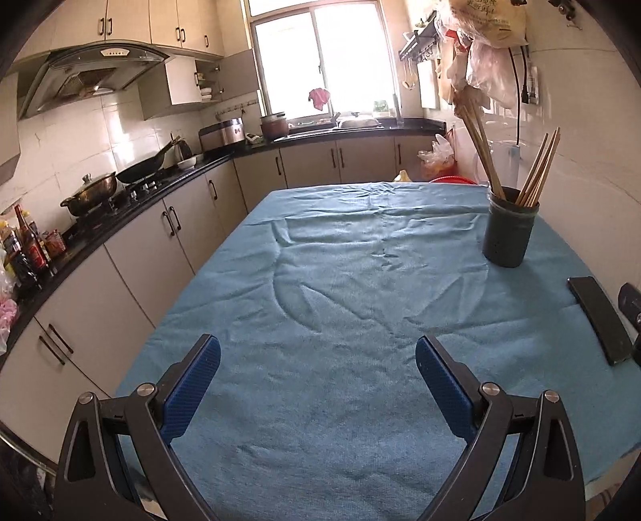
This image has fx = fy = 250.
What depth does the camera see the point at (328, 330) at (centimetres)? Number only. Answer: 25.6
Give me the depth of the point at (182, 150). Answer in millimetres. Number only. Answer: 1502
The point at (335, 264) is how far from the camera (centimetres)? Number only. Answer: 35.2
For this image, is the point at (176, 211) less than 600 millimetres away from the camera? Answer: No.
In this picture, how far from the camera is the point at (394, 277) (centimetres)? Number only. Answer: 31.1
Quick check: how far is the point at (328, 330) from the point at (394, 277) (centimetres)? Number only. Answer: 11.6
